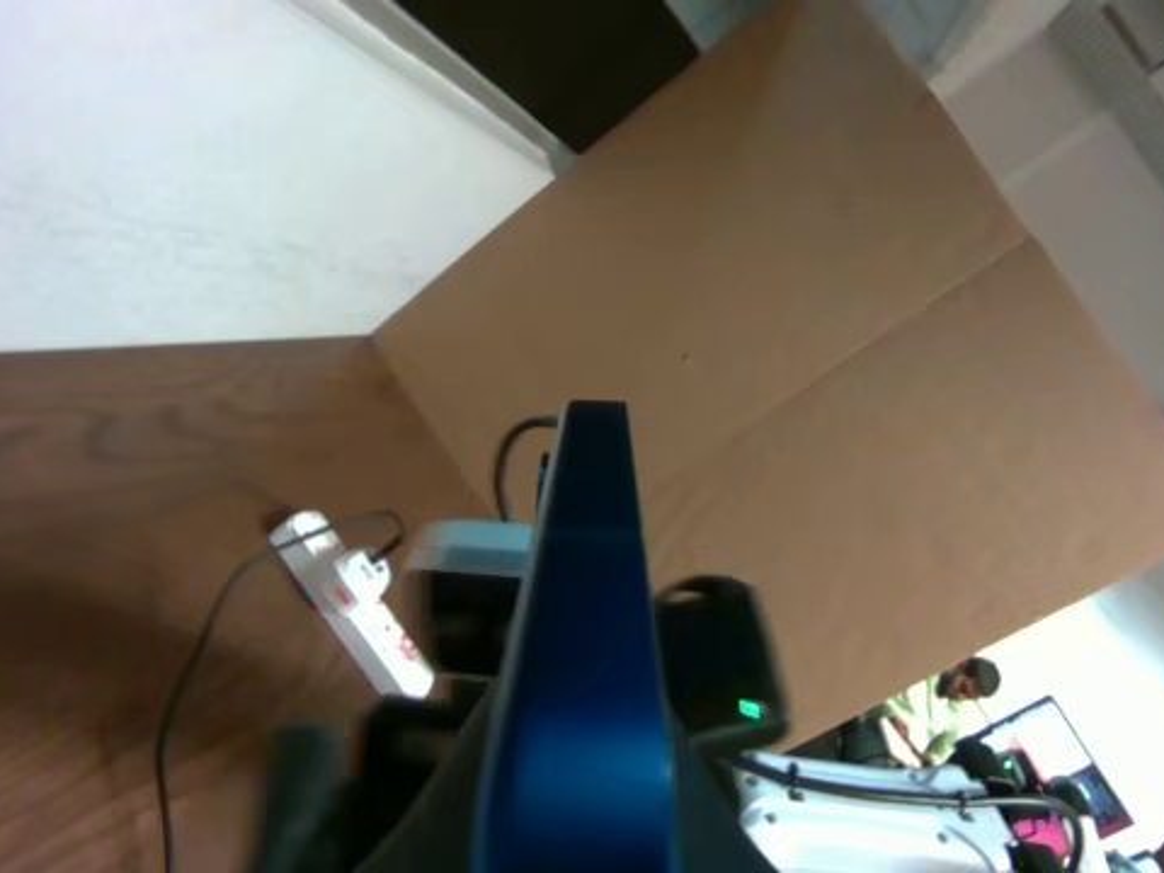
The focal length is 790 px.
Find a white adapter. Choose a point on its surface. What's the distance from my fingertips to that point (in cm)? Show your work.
Where the fingertips would meet: pixel (575, 716), depth ≈ 9.5 cm
White adapter: pixel (343, 580), depth ≈ 68.9 cm
Forward = object depth − fingertip depth = 68.9 − 9.5 = 59.4 cm
Right of the fingertips ≈ -20.9 cm
Down from the fingertips ≈ 9.2 cm
Straight-line distance = √(forward² + right² + down²) = √(59.4² + (-20.9)² + 9.2²) = 63.6 cm
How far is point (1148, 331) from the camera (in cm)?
307.4
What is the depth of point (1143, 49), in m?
2.78
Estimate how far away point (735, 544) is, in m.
1.05
